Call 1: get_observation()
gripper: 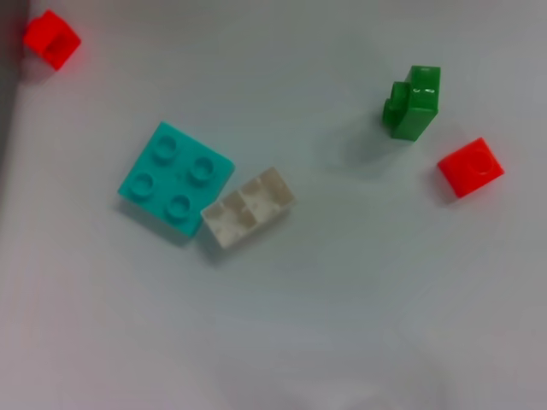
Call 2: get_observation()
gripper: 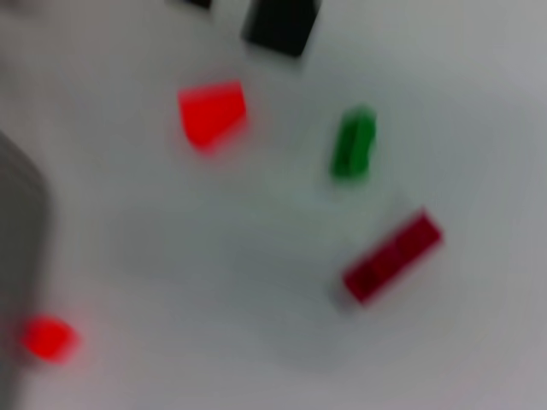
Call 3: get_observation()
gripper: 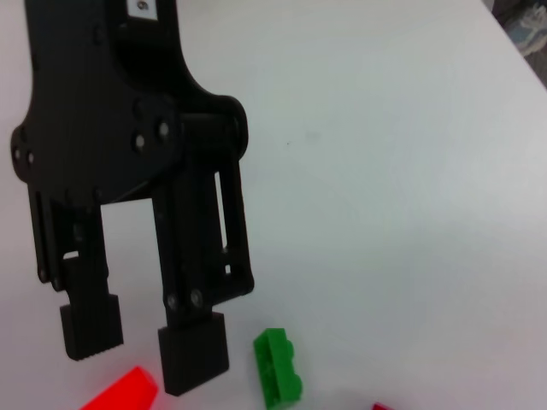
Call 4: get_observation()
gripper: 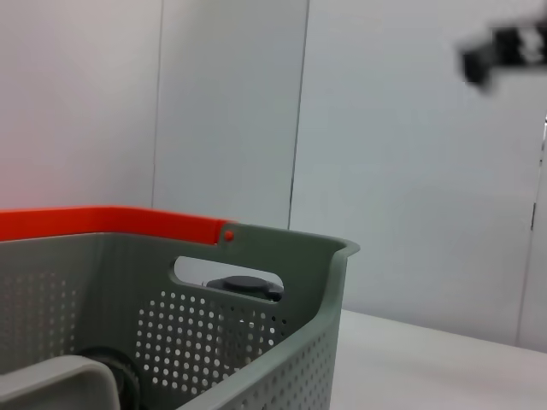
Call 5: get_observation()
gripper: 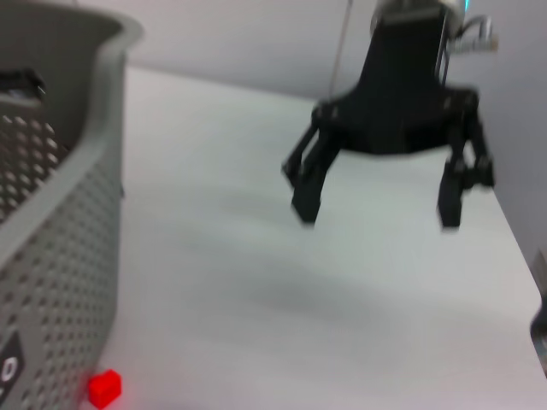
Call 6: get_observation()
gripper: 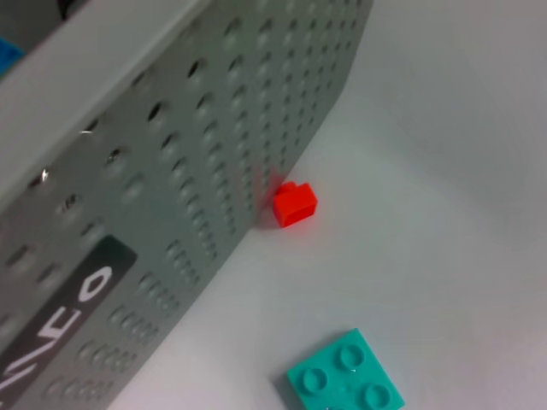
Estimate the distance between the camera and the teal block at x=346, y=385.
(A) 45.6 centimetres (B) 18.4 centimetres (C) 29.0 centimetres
(B)
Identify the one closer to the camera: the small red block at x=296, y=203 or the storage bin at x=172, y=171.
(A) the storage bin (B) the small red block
(A)
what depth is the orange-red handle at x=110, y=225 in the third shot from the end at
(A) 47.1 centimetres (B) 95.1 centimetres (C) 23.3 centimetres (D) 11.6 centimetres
(A)
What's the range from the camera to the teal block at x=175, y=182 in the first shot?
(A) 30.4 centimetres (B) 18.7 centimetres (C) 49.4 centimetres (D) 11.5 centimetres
(B)
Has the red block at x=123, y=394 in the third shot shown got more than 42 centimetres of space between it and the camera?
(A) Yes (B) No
(B)
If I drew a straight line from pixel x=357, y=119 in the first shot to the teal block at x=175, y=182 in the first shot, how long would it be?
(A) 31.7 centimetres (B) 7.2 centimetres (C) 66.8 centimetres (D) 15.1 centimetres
(B)
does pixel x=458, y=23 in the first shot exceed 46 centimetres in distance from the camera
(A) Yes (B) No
(B)
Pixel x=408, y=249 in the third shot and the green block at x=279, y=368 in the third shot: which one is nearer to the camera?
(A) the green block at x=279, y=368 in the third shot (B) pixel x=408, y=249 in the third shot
(A)
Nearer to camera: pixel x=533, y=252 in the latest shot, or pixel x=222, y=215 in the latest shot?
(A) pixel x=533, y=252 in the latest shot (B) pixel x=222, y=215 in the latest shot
(B)
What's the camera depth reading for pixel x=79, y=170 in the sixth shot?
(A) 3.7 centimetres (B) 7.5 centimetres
(B)
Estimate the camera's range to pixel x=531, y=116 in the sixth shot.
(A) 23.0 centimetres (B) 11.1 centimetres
(A)
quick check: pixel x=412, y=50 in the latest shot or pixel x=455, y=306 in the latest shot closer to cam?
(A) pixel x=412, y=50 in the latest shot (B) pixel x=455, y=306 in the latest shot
(B)
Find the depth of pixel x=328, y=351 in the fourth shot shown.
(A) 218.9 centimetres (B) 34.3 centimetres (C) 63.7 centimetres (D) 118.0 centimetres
(B)
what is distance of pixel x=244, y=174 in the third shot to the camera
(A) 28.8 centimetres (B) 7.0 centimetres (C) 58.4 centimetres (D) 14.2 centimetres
(A)
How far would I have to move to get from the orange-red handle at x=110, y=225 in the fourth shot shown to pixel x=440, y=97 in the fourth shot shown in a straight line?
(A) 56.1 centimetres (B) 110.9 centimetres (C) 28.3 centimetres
(A)
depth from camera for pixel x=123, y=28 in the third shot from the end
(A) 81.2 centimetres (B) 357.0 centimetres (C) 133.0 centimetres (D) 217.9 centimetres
(A)
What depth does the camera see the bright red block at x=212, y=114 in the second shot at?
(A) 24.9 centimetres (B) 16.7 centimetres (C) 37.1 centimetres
(A)
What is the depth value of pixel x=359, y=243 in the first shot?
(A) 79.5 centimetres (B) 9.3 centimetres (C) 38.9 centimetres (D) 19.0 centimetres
(D)
